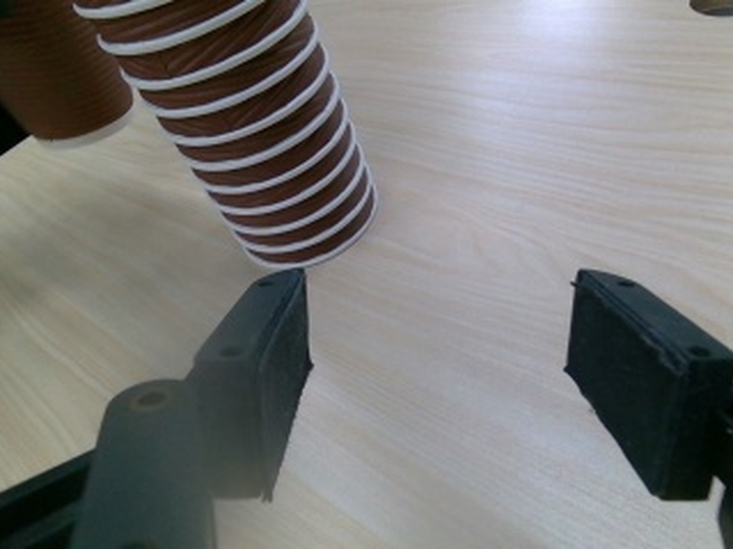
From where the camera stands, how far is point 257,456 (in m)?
0.076

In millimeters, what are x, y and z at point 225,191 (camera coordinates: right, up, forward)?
(-67, 40, 245)

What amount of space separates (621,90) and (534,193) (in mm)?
104

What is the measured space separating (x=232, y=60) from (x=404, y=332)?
136 millimetres

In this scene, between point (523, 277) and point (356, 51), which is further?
point (356, 51)

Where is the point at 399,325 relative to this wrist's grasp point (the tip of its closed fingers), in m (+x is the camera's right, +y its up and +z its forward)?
(0.001, -0.018, 0.125)

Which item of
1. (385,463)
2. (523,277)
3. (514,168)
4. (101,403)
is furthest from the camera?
(514,168)

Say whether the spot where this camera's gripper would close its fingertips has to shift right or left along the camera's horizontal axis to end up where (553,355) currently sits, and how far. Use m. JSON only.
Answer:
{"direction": "right", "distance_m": 0.062}

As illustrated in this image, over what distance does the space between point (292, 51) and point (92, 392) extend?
0.655ft

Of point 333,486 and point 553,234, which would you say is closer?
point 333,486

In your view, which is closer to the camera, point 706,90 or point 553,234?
point 553,234

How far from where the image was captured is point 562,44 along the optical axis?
0.351 metres

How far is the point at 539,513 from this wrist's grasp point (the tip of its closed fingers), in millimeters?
105

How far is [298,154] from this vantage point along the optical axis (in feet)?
0.768

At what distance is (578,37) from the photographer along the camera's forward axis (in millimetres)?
351

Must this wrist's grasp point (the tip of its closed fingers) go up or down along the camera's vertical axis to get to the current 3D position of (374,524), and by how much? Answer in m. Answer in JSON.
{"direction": "down", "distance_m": 0.086}

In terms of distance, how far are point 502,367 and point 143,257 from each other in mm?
242

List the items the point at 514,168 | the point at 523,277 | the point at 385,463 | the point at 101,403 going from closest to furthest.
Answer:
1. the point at 385,463
2. the point at 523,277
3. the point at 101,403
4. the point at 514,168

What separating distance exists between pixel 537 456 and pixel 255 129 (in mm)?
174

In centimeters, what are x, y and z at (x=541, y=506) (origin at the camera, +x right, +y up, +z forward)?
(6.1, -8.1, 16.9)

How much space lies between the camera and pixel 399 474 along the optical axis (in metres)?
0.192

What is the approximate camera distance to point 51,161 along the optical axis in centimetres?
46.7

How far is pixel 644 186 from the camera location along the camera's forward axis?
9.67 inches

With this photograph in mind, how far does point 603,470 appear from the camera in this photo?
17.0 centimetres

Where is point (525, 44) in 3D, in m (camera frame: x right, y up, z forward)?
(0.120, 0.172, 0.365)

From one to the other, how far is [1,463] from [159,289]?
113 mm

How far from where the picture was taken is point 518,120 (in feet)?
1.016
